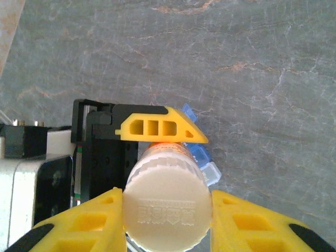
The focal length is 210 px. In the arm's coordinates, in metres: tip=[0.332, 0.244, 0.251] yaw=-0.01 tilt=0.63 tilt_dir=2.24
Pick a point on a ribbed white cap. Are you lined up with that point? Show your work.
Ribbed white cap: at (167, 207)
Spot straight below the gripper: (170, 201)
Gap right in the picture ≈ 0.002 m
Gap up in the picture ≈ -0.001 m
Picture right, in the arm's axes = (cos(yaw), sin(yaw)) = (cos(-0.01), sin(-0.01)) = (1.000, -0.010)
Picture up, in the arm's axes = (-sin(yaw), cos(yaw)) = (0.010, 1.000)
Move = gap right × picture right + gap up × picture up = 0.002 × (1.000, -0.010) + (-0.001) × (0.010, 1.000) = (0.002, -0.001) m
Goal = tip + move = (0.332, 0.244) + (0.002, -0.001) = (0.334, 0.243) m
Length of the move = √(0.002² + (-0.001)²) = 0.002 m
Lined up (within 0.02 m)? 0.002 < 0.02, so yes
